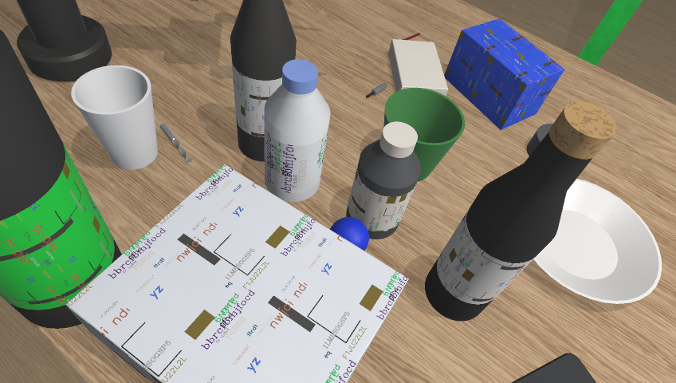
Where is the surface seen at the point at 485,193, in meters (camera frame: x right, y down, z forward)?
(0.106, 0.001, 0.324)

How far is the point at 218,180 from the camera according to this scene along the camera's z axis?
40.7 centimetres

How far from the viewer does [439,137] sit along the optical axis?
51.3cm

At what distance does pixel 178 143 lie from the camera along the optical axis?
0.497 meters

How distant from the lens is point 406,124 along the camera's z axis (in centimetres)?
38.7

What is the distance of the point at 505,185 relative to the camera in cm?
30.6

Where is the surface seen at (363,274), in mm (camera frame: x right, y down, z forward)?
(21, 68, 369)

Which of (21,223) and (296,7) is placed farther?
(296,7)

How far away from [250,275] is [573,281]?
1.044 ft

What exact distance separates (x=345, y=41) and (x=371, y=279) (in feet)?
1.350

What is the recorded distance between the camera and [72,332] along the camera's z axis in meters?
0.371

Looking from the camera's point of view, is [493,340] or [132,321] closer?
[132,321]

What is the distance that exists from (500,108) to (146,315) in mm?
466

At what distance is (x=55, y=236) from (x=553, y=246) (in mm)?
455

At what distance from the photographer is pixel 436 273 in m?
0.404

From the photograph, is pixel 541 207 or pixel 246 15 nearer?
pixel 541 207

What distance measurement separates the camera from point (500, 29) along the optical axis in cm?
58.8
